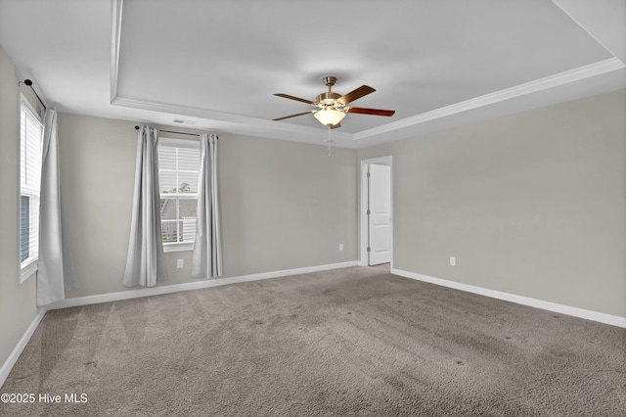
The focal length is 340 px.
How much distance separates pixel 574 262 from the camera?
3736mm

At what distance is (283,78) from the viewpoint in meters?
3.34

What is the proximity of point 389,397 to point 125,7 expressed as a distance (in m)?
2.98

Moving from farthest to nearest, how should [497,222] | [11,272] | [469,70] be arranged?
1. [497,222]
2. [469,70]
3. [11,272]

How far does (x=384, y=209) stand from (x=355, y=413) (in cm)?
514

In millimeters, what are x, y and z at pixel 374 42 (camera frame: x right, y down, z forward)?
(474, -1286, 2615)

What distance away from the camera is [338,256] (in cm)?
649

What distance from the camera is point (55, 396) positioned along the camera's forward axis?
2.21 metres

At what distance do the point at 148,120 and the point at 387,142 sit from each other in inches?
151

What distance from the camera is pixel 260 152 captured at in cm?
554

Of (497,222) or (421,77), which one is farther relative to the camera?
(497,222)

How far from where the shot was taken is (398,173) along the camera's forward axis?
5789mm

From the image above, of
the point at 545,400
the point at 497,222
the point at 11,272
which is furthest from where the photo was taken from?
the point at 497,222

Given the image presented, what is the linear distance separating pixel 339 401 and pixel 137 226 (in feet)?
11.4

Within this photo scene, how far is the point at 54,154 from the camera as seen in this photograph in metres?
3.65

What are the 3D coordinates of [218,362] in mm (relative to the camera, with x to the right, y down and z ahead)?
(-747, 1219, 2668)

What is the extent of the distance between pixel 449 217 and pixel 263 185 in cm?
295

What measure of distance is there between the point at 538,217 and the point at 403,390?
9.69ft

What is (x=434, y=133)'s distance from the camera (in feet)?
17.1

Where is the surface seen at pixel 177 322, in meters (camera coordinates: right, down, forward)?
(-1.44, 1.21, 3.58)

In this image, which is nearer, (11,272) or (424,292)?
(11,272)

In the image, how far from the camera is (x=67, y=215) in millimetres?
4086

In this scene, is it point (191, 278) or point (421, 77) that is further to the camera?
point (191, 278)
